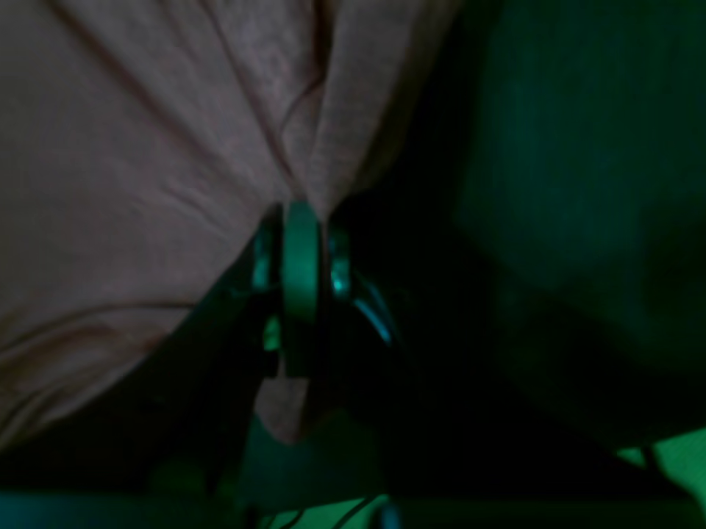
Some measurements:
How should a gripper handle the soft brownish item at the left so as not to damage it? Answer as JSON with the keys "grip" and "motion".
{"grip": "pinch a fold firmly enough that it doesn't slip", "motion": "lift slowly and avoid yanking or snagging it"}
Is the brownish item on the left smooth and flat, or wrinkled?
Wrinkled, with folds
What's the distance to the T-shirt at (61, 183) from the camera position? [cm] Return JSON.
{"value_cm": 18.2}
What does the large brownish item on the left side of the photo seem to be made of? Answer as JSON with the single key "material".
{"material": "fabric"}
